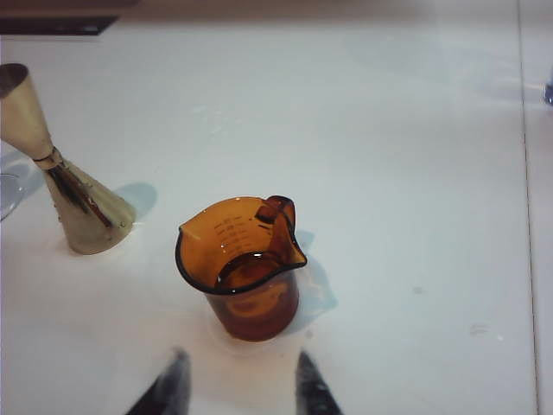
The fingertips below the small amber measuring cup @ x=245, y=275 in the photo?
Yes
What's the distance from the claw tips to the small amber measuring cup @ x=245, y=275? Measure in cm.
About 13.7 cm
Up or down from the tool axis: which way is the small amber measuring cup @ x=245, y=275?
Down
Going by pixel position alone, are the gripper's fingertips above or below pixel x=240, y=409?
Above
